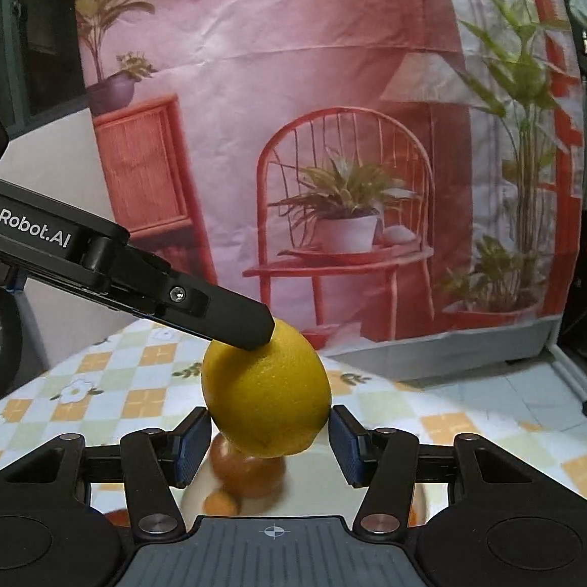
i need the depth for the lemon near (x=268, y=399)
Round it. 13 centimetres
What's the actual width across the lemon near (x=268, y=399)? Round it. 5 centimetres
